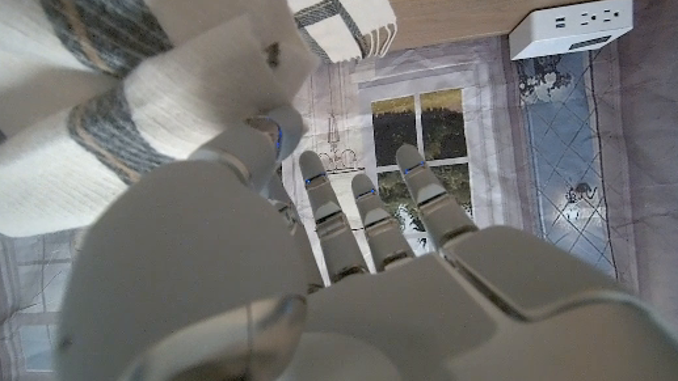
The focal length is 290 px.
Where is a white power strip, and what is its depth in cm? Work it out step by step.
Position in the image: (573, 28)
Opposite edges: (568, 5), (575, 50)
Span in the image = √((575 - 568)² + (50 - 5)²) = 46 px
True span ≈ 7.3 cm
Depth = focal length · true span / span in the image = 290 · 7.3 / 46 = 46.0 cm
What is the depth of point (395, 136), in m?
0.56
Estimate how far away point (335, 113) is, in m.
0.58
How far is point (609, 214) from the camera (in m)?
0.51
